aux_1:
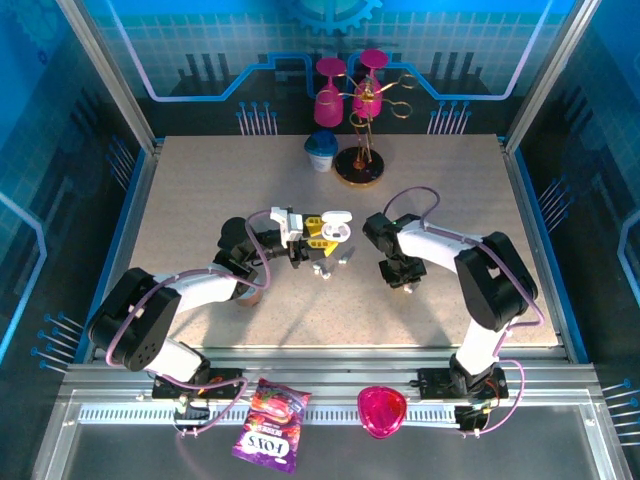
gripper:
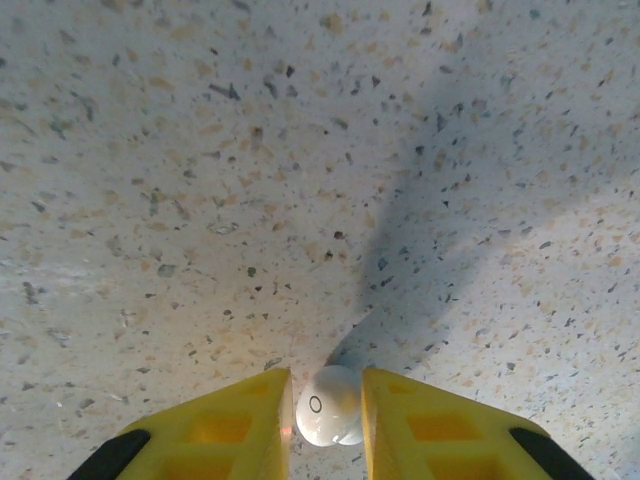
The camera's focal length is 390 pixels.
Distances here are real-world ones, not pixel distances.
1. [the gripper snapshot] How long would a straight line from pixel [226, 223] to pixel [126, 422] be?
0.059 meters
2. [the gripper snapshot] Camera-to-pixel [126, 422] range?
0.097 meters
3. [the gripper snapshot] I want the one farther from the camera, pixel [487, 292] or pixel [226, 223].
pixel [487, 292]
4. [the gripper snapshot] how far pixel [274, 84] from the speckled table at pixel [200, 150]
0.018 meters
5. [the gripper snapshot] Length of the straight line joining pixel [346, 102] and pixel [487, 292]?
0.067 meters
